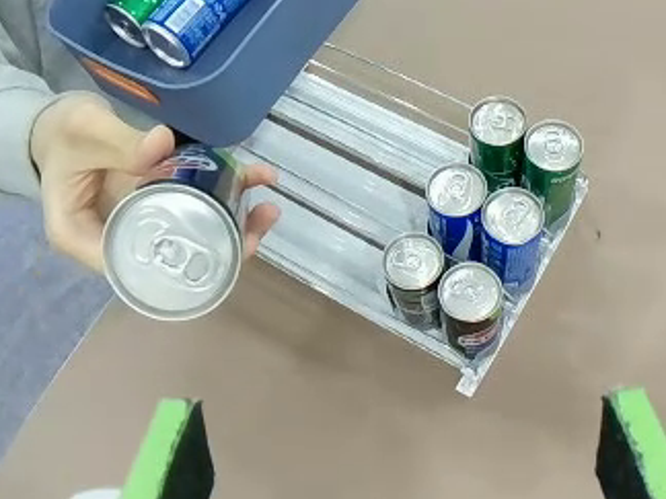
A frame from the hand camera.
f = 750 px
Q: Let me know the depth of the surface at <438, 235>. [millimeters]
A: 641 millimetres.
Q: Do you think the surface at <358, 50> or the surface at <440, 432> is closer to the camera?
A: The surface at <440, 432>.
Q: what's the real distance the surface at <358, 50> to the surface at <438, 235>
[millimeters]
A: 316 millimetres.
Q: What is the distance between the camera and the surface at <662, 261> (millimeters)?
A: 692 millimetres.
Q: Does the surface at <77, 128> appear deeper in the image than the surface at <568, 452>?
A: Nope.
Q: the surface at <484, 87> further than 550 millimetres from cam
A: Yep.
